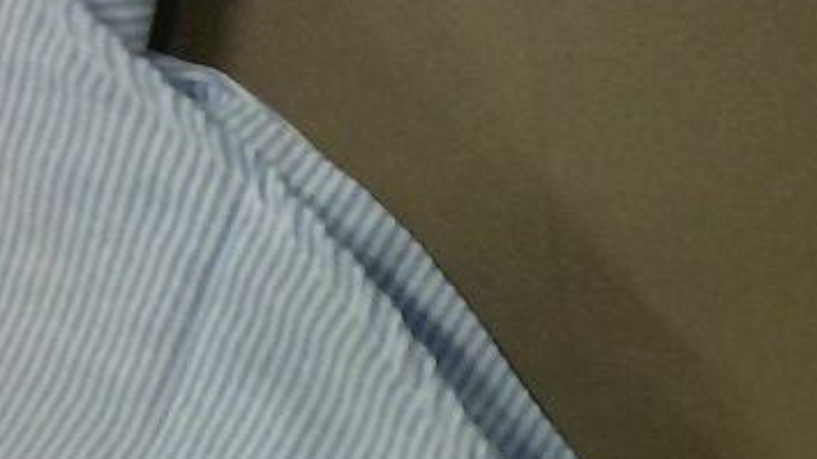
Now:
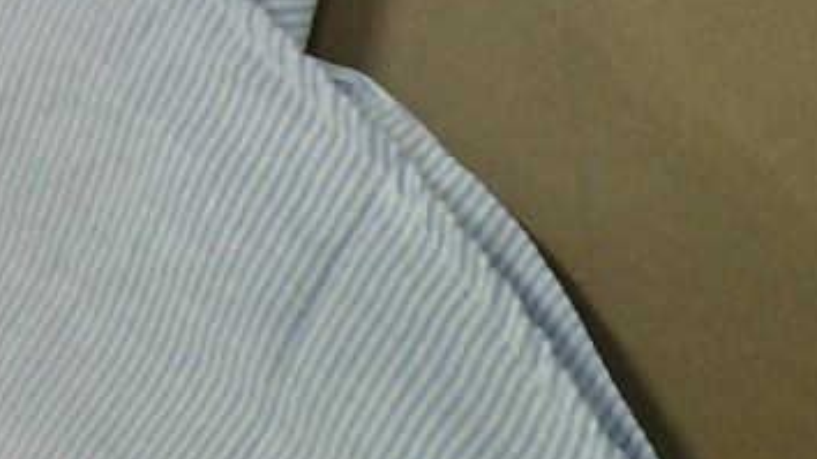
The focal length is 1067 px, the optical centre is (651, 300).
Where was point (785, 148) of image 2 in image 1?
[791, 182]
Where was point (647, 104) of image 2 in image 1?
[626, 130]
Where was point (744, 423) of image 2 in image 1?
out of view
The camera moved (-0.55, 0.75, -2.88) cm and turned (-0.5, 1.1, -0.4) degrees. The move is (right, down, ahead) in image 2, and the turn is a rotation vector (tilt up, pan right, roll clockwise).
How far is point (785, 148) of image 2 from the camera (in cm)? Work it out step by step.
In image 1: (791, 182)
Lens distortion: small
With the camera's turn undone = (791, 182) rotated by (0.5, -1.1, 0.4) degrees = (771, 174)
Disparity in y = 174 − 148 = 26 px
Pixels from centre = 174 − 300 = -126 px
Depth = (focal length × move down − pixels from centre × move ahead) / disparity = (1067 × 0.75 − (-126) × (-2.88)) / 26 = (800.25 − 362.88) / 26 = 437.37 / 26 = 16.8 cm
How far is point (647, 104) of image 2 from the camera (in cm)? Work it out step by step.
In image 1: (626, 130)
Lens distortion: small
With the camera's turn undone = (626, 130) rotated by (0.5, -1.1, 0.4) degrees = (607, 120)
Disparity in x = 607 − 647 = -40 px
Pixels from centre = 607 − 651 = -44 px
Depth = (focal length × move right − pixels from centre × move ahead) / disparity = (1067 × (-0.55) − (-44) × (-2.88)) / (-40) = (-586.85 − 126.72) / (-40) = -713.57 / (-40) = 17.8 cm
